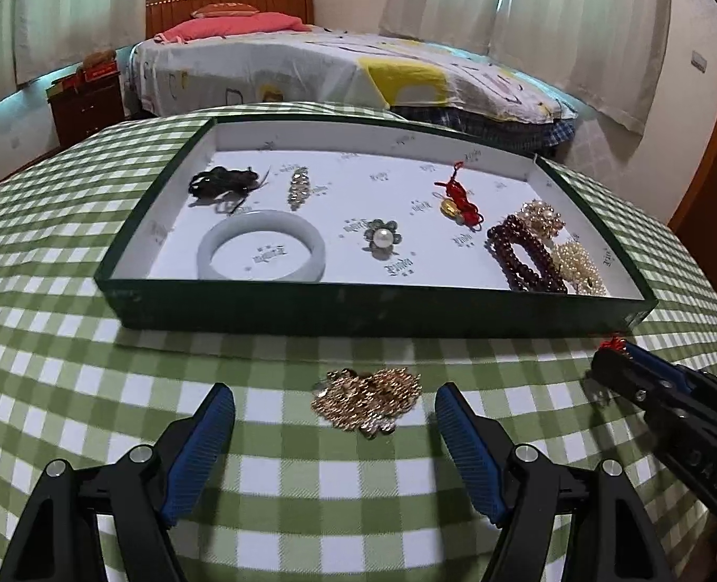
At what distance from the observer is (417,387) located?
5.04 inches

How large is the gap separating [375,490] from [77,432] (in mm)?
124

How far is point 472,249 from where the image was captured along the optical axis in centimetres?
20.1

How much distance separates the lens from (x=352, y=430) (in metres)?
0.11

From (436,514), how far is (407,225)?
0.549 ft

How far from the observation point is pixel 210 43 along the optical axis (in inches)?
26.30

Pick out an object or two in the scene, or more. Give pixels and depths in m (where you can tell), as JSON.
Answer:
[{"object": "bed", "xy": [336, 70], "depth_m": 0.426}, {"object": "white jade bangle", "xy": [260, 246]}, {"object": "tray", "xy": [367, 310], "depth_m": 0.127}, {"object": "dark hair tie", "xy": [221, 180]}, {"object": "rhinestone clip", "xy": [297, 189], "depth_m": 0.215}, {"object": "wooden nightstand", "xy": [86, 98]}]

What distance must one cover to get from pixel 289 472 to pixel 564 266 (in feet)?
0.70

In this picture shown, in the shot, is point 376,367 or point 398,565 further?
point 376,367

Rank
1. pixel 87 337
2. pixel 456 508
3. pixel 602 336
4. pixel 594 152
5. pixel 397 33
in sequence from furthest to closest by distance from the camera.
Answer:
pixel 397 33 > pixel 594 152 > pixel 602 336 > pixel 87 337 > pixel 456 508

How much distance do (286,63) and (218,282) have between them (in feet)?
1.89

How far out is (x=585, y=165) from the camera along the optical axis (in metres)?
1.26

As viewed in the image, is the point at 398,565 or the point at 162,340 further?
the point at 162,340

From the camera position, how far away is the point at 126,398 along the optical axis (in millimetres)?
104

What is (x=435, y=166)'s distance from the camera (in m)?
0.28

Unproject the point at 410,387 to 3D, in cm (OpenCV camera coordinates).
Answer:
(2.2, 3.9, 12.6)

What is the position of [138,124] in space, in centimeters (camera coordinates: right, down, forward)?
(-27.9, -22.3, 31.0)

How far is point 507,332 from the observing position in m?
0.15
